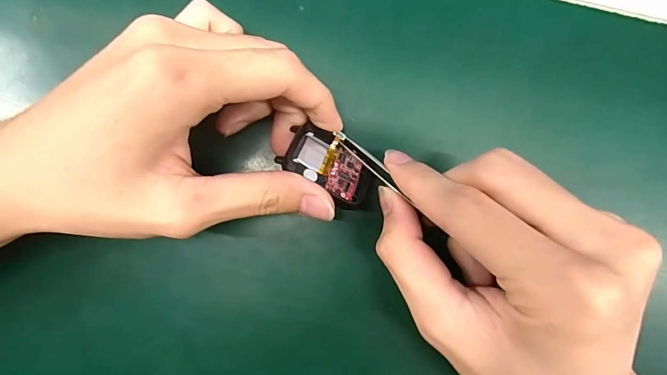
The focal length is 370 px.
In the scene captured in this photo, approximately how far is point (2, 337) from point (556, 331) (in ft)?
0.892

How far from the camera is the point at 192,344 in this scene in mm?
204

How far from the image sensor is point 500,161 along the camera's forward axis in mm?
145

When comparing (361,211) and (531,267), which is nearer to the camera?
(531,267)

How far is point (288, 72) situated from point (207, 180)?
0.056 m

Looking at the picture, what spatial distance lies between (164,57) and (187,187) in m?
0.051

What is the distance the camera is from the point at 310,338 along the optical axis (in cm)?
20.2

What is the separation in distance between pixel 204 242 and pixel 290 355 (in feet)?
0.252

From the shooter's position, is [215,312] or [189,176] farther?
[215,312]

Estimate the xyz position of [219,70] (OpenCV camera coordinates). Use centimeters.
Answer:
(-4.1, -4.2, 13.5)

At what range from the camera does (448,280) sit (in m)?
0.158

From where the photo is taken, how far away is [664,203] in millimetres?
204

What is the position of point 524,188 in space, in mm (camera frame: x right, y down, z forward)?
(71, 0, 139)

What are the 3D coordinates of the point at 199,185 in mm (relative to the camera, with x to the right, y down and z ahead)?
(-55, -1, 154)

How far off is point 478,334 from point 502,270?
0.033 metres

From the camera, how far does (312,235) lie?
0.207 m

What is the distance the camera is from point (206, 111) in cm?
14.1

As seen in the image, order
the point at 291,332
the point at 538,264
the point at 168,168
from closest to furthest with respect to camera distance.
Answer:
the point at 538,264 → the point at 168,168 → the point at 291,332

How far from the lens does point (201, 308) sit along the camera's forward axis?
0.204 m

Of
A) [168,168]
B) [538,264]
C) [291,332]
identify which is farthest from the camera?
[291,332]

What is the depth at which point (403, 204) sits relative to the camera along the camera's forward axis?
17.1 cm

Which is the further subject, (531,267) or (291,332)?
(291,332)

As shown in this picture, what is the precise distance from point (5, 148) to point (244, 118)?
9.4cm
